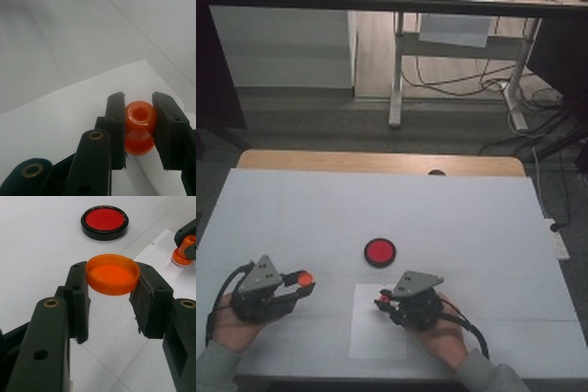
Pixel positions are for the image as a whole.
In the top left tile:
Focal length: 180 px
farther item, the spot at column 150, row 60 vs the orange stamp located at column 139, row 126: spot at column 150, row 60
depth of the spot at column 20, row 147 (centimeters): 12.1
